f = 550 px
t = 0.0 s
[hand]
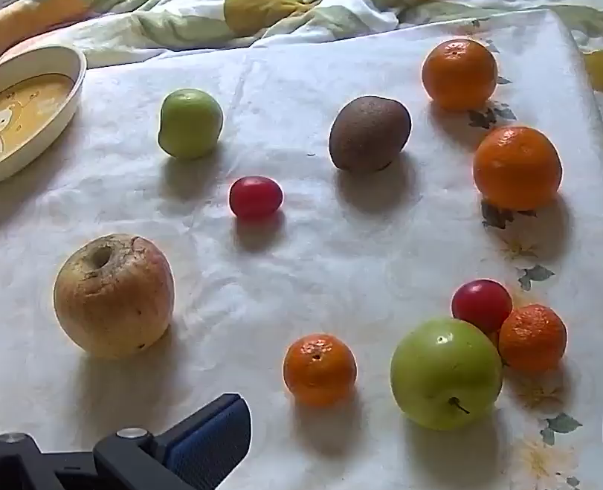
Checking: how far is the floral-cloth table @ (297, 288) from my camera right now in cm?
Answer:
32.7
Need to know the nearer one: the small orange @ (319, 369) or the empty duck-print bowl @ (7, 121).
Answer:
small orange
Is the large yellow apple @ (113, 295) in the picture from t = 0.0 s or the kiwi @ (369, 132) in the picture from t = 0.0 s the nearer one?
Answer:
large yellow apple
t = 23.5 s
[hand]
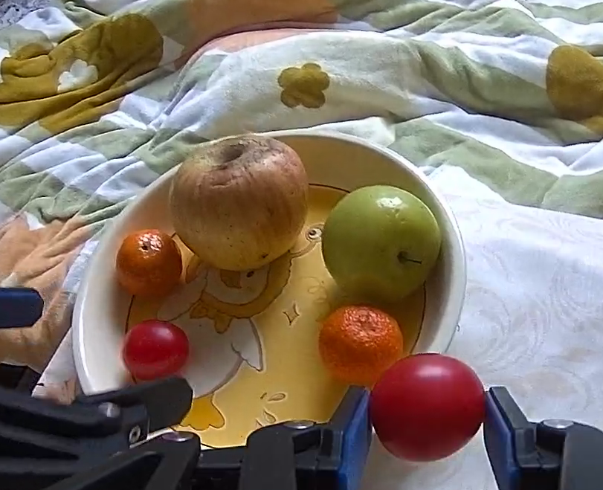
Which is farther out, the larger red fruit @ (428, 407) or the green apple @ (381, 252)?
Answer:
green apple
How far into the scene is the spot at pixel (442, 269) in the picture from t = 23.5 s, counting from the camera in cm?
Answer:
23.8
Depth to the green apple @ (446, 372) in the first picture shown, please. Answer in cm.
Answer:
23.6
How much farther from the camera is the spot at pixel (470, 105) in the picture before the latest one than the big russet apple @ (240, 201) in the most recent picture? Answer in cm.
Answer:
14.2
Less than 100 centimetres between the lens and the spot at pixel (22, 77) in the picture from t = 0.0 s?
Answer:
yes
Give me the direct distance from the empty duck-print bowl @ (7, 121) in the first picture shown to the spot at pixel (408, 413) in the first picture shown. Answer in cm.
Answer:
47.1
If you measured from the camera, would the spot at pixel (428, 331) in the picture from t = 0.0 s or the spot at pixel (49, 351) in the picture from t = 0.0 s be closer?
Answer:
spot at pixel (428, 331) in the picture from t = 0.0 s
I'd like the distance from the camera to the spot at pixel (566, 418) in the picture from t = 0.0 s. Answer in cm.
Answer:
24.5
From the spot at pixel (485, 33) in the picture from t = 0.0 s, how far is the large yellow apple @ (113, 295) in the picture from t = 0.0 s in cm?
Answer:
39.2
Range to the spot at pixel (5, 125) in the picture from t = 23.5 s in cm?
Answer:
77.0
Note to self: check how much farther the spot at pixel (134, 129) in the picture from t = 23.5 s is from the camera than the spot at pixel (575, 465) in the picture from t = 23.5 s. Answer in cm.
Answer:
68.6
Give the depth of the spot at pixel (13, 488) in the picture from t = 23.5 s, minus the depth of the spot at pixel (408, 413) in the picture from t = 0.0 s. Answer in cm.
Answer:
-13.9
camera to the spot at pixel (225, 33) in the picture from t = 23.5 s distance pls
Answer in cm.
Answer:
80.0
